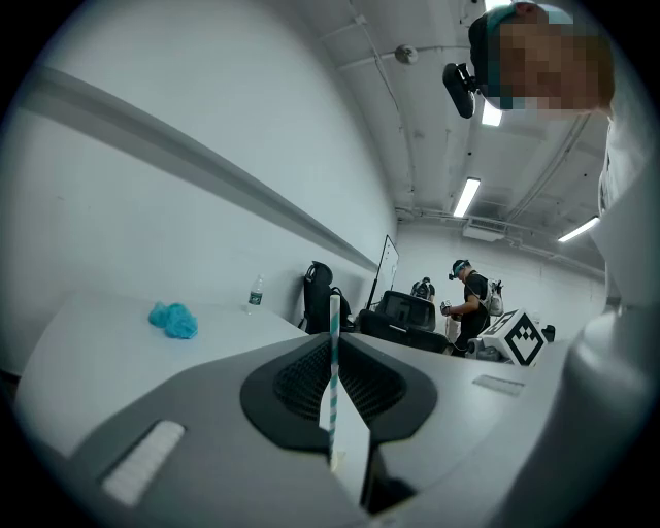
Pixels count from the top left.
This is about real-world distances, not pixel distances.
**Checking: how far is the spot at pixel (353, 125) from the spot at pixel (380, 227)?**
Roughly 188 centimeters

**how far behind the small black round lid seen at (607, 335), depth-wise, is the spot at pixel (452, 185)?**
Not in view

**Give the pixel coordinates of a teal-and-white striped straw.**
(333, 355)

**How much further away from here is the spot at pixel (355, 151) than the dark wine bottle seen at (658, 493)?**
Can't see any dark wine bottle

